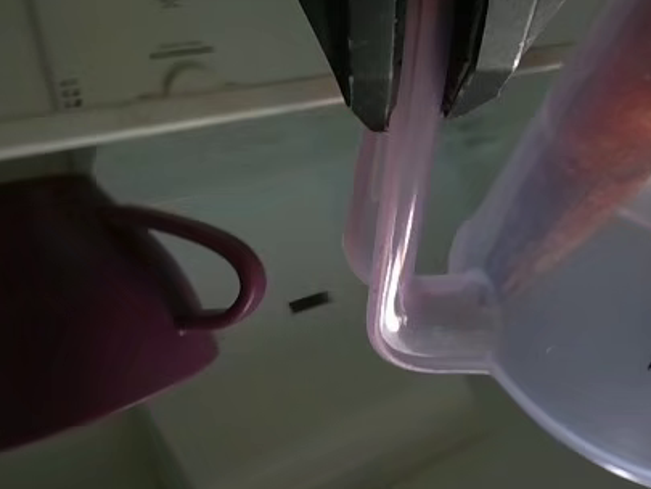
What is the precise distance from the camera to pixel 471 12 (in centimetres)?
7.5

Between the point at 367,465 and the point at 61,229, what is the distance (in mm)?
248

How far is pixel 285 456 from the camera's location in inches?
14.47

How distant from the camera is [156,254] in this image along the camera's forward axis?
8.31 inches

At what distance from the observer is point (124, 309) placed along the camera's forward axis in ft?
0.626

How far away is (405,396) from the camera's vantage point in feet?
1.317

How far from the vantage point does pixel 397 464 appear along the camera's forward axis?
0.381 m

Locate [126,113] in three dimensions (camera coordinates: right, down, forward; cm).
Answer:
(-4.5, -3.0, 14.4)

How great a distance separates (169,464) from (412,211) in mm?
318

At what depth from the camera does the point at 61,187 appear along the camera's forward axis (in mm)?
198

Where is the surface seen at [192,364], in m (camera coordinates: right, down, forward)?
(-0.042, 0.037, 0.206)

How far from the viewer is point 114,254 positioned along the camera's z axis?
0.198m

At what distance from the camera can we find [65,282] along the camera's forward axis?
0.606 ft

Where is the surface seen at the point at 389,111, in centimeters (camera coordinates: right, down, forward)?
(0.9, -1.9, 9.0)

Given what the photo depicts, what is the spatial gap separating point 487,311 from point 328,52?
7.5cm
